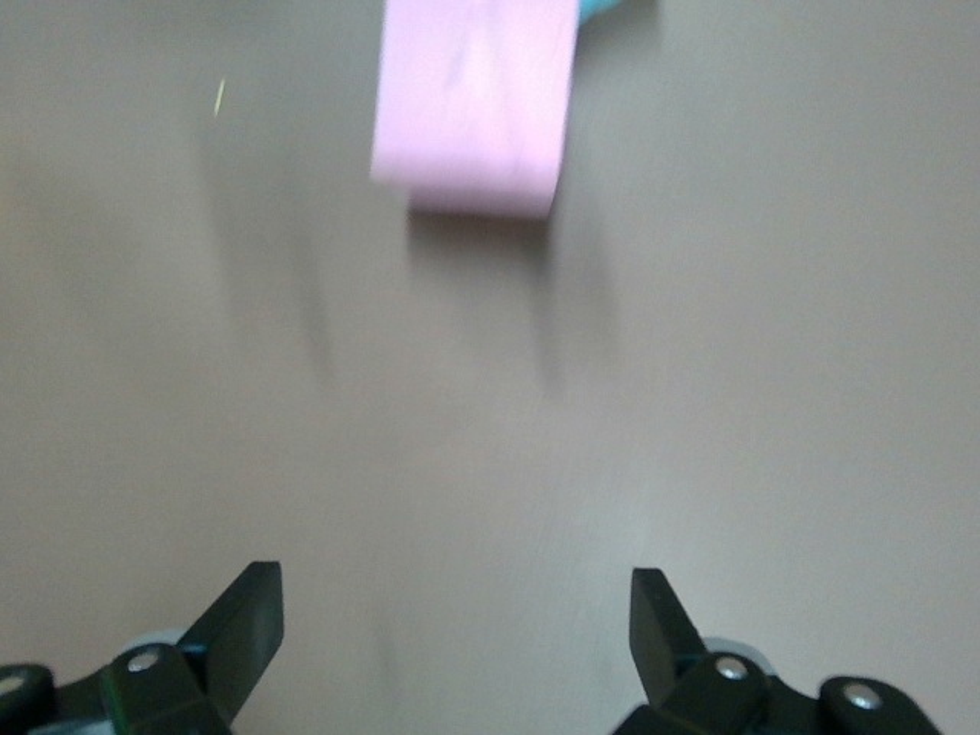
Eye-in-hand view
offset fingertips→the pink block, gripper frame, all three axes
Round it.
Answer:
To get to the pink block: 0.00m to the right, 0.15m up and 0.04m forward.
